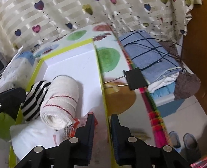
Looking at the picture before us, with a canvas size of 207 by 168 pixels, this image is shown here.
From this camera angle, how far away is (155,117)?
139mm

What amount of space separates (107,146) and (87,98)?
0.312 ft

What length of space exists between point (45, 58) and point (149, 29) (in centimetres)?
64.4

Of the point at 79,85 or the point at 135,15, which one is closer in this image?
the point at 79,85

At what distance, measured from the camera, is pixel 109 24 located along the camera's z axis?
1.926 feet

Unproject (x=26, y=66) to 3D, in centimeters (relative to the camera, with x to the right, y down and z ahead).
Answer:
(-20.3, -4.8, 25.6)

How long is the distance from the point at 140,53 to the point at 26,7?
0.69m

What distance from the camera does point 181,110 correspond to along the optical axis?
751 mm

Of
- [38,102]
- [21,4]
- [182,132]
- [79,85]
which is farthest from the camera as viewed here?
[182,132]

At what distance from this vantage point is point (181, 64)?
480mm

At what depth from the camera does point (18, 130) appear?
0.388ft

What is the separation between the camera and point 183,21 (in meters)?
0.53

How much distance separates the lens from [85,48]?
0.29 metres

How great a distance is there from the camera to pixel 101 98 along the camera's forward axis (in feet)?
0.58

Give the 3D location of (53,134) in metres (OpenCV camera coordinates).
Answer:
(-0.059, 0.060, 0.119)

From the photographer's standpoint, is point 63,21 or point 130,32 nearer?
point 63,21

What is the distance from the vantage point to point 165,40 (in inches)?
26.23

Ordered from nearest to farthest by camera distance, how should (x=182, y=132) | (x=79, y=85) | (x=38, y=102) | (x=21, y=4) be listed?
(x=38, y=102) → (x=79, y=85) → (x=21, y=4) → (x=182, y=132)

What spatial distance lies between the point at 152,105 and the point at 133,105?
0.03m

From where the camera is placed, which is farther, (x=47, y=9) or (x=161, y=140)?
(x=47, y=9)

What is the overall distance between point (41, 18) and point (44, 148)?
70.5 centimetres

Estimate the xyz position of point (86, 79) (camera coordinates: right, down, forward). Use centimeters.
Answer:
(-3.3, -0.8, 21.9)

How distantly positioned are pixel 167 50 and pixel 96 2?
17.72 inches
